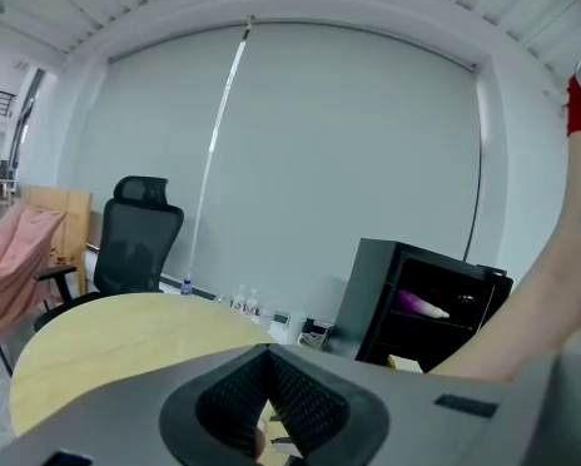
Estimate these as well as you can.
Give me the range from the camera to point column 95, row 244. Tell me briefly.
I'd say 118.0 centimeters.
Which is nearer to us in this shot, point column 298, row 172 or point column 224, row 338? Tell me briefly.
The nearer one is point column 224, row 338.
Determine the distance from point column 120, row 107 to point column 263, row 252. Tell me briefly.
Just about 184.6 centimeters.
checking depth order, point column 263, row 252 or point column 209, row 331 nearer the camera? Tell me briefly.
The nearer one is point column 209, row 331.
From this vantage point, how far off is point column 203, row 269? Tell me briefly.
About 111.5 centimeters.
